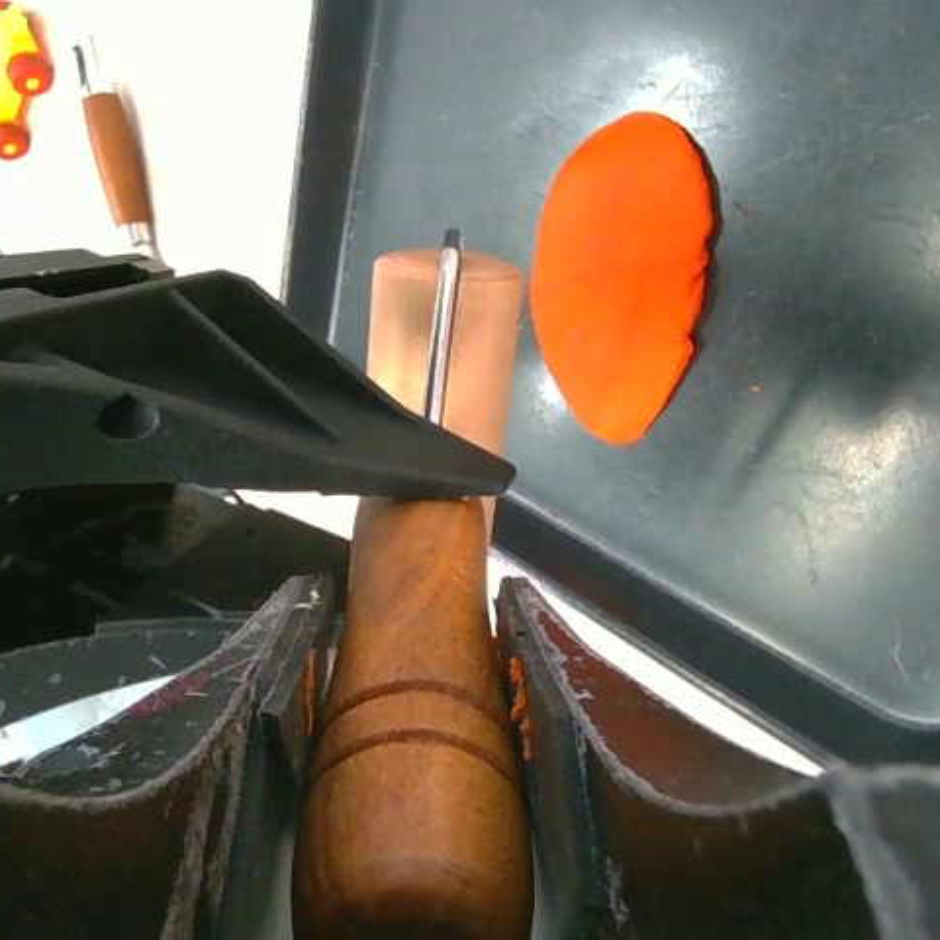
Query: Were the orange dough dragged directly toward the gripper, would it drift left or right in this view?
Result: Left
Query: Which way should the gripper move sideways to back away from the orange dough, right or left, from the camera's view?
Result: Left
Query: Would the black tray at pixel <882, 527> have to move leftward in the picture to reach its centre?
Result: Yes
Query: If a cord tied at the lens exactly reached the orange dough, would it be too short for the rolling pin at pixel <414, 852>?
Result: No
